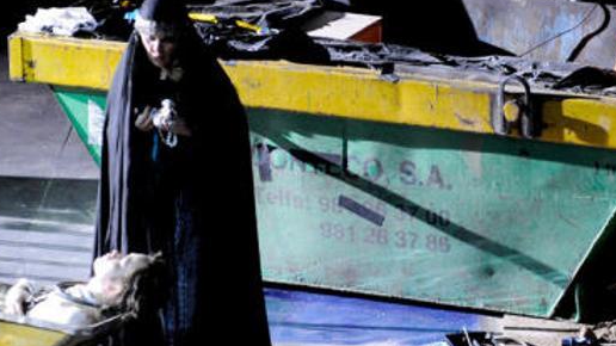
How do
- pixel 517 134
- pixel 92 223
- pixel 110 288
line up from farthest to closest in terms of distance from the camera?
pixel 92 223 > pixel 517 134 > pixel 110 288

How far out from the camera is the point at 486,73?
16.2m

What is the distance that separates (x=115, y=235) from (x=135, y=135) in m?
0.41

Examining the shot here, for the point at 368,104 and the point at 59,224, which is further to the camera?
the point at 59,224

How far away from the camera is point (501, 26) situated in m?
19.7

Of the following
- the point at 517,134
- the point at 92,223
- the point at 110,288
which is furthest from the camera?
the point at 92,223

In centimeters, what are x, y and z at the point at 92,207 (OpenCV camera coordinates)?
(-126, 20, 2047)

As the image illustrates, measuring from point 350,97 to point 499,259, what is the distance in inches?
41.8

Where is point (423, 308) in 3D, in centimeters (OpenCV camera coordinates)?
(56, 66, 1712)

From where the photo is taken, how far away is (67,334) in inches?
486

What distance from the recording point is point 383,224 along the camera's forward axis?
663 inches

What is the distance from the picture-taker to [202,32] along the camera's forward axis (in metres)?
17.4

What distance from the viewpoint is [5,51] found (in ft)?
96.2

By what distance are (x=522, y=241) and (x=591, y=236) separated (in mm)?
485

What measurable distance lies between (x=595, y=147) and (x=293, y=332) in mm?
1896

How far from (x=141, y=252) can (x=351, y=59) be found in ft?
11.5

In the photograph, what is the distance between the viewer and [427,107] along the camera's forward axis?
16042 millimetres

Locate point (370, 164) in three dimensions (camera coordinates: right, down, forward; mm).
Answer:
(300, -43, 16694)

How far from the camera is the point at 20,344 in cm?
1252

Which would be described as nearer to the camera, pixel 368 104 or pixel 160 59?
pixel 160 59

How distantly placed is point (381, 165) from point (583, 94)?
1436 millimetres

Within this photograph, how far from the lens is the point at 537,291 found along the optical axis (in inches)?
648

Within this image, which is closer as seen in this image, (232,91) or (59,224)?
(232,91)
